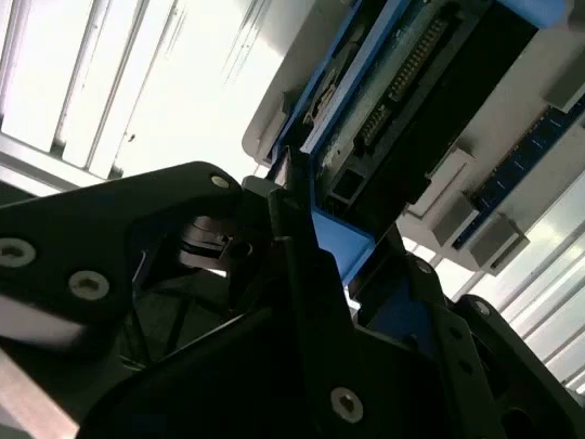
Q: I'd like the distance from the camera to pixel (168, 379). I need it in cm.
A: 6.4 centimeters
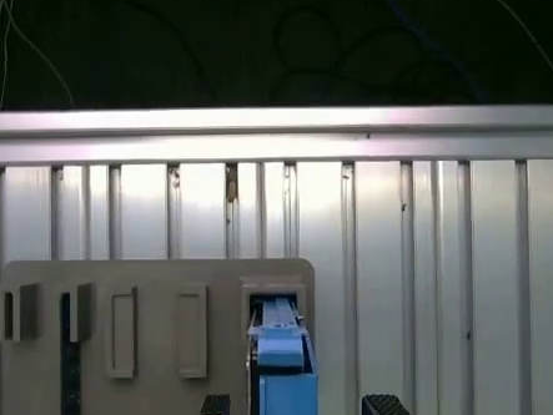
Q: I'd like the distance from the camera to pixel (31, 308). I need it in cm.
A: 31.5 centimeters
